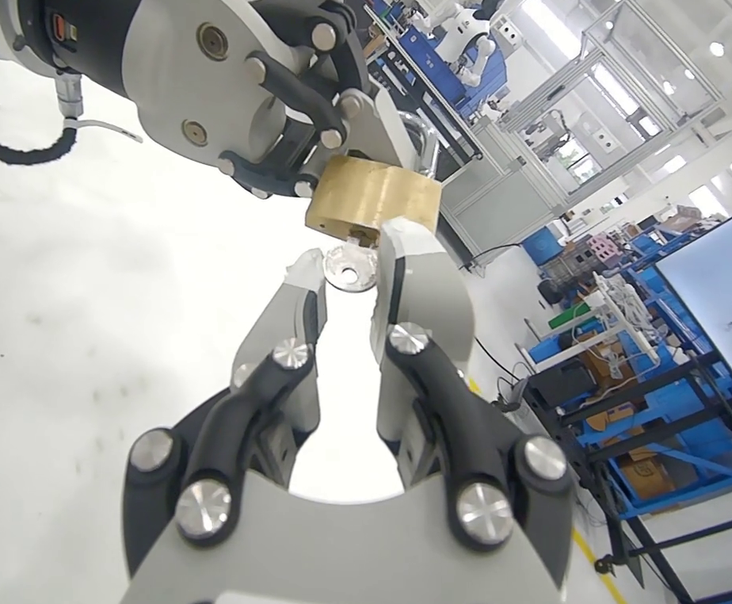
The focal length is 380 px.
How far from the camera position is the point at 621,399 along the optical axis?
6.947 ft

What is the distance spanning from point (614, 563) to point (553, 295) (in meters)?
3.53

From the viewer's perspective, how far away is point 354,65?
0.12m

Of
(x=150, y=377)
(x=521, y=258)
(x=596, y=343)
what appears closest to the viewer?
(x=150, y=377)

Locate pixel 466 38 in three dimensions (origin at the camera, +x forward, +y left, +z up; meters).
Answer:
(2.933, -0.872, 2.211)

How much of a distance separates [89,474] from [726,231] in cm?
226.9

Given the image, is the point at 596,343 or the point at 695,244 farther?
the point at 596,343

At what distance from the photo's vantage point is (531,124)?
283.3 cm

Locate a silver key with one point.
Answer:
(350, 268)

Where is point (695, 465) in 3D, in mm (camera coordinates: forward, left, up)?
(2424, -1990, -988)

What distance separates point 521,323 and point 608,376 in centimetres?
97.4

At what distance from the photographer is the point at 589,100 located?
2.91 m

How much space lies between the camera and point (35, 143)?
274 mm

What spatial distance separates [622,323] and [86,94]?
3.03 metres

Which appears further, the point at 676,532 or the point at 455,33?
the point at 455,33

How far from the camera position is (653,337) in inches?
102.00

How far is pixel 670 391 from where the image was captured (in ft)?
7.47

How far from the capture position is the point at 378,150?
14.3cm
